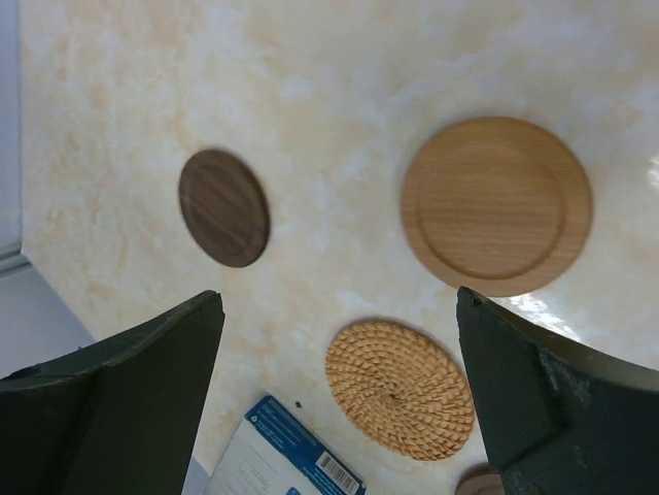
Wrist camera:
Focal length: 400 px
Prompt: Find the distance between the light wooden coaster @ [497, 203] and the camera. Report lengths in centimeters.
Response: 19.4

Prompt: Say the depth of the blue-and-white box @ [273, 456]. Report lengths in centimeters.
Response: 32.8

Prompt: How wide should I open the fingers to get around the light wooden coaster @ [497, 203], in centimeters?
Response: 8.9

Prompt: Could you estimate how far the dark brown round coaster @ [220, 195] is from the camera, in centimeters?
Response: 29.5

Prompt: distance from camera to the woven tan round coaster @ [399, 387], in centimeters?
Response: 26.7

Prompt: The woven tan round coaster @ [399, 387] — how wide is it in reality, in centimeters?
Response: 10.5

